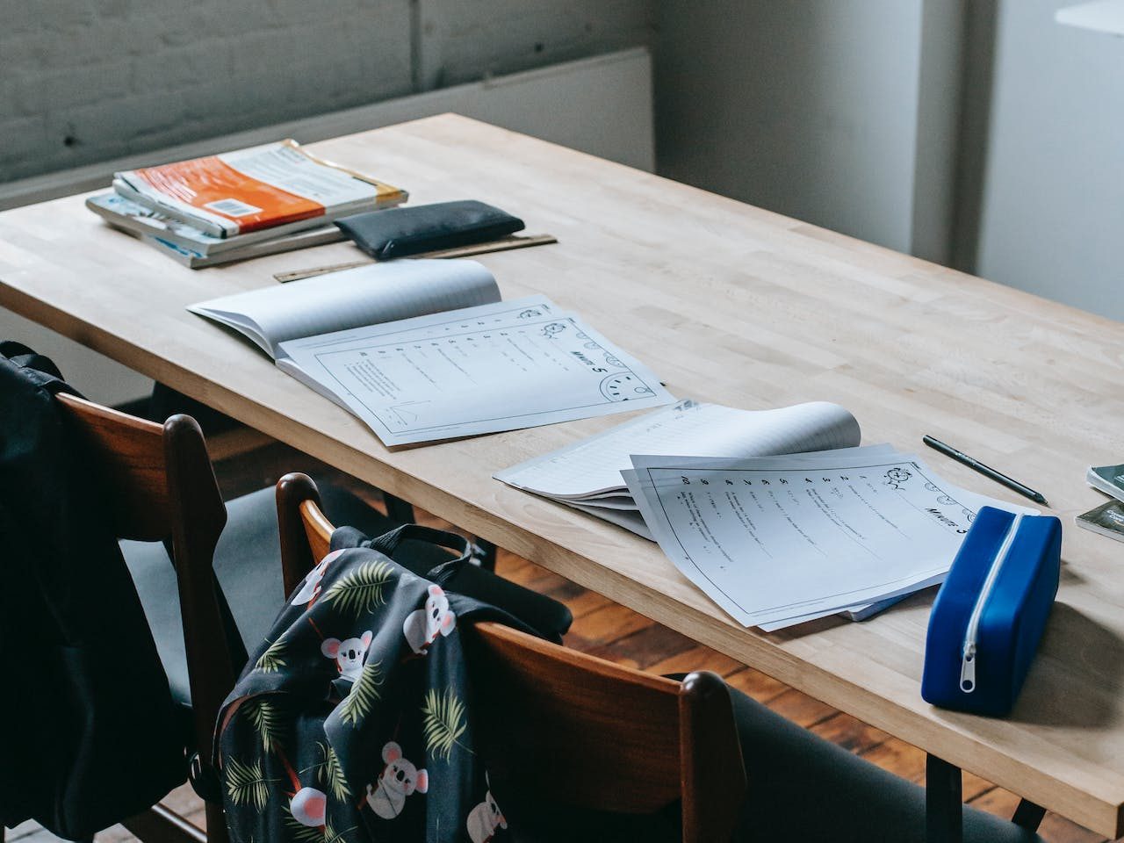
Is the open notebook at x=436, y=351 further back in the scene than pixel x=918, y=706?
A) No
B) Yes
B)

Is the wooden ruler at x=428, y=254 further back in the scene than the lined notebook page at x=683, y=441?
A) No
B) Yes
B)

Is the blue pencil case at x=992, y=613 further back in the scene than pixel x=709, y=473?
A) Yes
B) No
B)

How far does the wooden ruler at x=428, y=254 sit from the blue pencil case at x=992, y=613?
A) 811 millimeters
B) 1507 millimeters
A)

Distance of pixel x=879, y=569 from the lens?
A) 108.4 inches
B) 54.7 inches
B)

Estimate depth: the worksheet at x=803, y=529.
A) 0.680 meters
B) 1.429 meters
B)

